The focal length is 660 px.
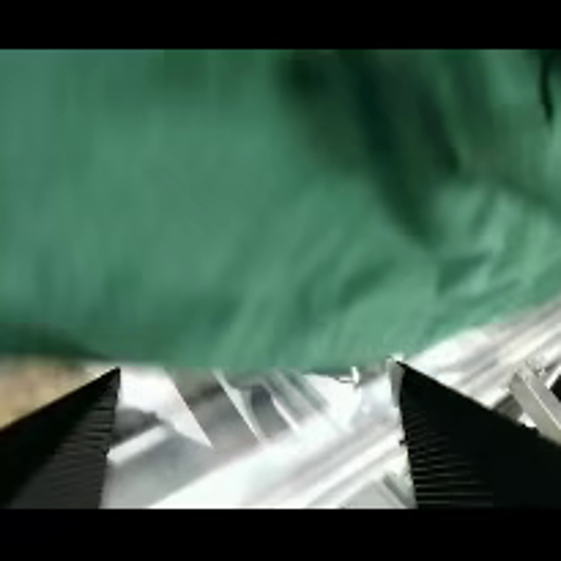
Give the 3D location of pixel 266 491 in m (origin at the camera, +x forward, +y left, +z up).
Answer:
(0.353, 0.007, -0.114)

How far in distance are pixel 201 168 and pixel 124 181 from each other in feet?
0.072

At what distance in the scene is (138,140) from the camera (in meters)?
0.147

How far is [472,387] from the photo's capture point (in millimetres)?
518

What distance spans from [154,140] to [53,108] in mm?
27

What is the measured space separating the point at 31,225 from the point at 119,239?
0.95 inches

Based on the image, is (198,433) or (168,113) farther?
(198,433)

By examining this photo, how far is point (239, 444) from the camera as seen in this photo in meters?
0.294

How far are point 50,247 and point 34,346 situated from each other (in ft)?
0.100

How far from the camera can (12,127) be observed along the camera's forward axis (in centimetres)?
12.7

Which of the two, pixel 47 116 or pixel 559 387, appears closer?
pixel 47 116

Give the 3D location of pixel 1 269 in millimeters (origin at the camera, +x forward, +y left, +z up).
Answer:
(144, 62, 2)

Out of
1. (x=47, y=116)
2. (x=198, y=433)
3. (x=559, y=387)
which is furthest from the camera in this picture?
(x=559, y=387)

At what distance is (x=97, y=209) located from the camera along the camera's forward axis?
0.152 m

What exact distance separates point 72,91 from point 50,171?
0.018 metres

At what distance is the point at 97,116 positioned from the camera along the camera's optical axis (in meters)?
0.137

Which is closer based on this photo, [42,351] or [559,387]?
[42,351]

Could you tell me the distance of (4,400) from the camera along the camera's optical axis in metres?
0.169

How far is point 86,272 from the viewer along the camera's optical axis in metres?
0.162

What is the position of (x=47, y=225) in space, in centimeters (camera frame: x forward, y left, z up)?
(14.5, 5.2, 1.2)

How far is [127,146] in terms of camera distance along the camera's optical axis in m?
0.146

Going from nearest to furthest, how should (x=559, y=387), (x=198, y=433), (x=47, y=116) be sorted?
(x=47, y=116) → (x=198, y=433) → (x=559, y=387)
